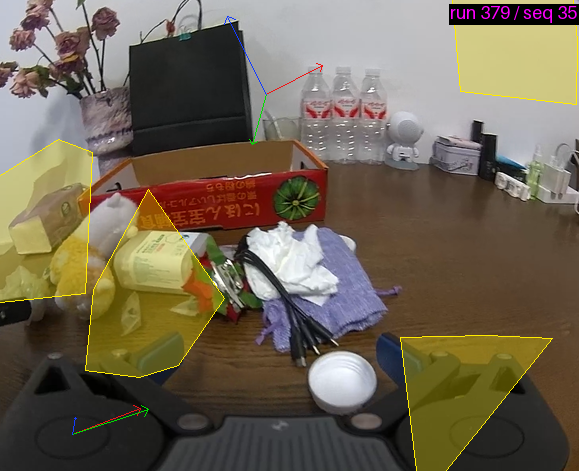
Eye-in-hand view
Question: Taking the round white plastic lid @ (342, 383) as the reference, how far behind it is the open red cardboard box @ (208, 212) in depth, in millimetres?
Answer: About 199 millimetres

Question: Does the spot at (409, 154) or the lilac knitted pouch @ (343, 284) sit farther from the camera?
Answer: The spot at (409, 154)

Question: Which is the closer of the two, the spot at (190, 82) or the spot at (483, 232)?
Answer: The spot at (483, 232)

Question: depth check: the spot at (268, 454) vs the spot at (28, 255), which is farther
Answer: The spot at (28, 255)

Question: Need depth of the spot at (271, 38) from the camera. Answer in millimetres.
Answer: About 572 millimetres

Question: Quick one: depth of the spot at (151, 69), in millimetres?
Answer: About 502 millimetres

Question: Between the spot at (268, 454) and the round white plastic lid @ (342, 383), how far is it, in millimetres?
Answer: About 132 millimetres

